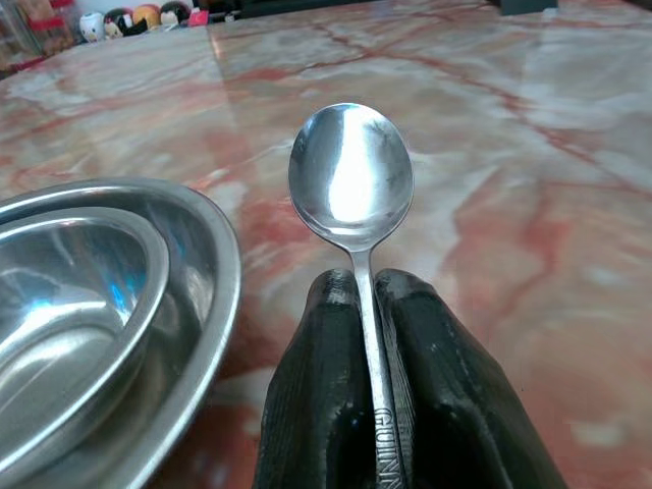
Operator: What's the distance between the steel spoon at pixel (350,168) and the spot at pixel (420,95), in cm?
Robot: 24.5 centimeters
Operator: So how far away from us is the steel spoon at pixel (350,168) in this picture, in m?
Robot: 0.127 meters
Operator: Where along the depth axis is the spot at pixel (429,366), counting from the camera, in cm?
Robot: 6.4 centimeters
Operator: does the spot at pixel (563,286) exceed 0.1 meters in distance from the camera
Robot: yes
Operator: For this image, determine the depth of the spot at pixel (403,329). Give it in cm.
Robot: 7.2 centimeters
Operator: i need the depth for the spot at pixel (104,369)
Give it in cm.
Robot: 10.6 centimeters
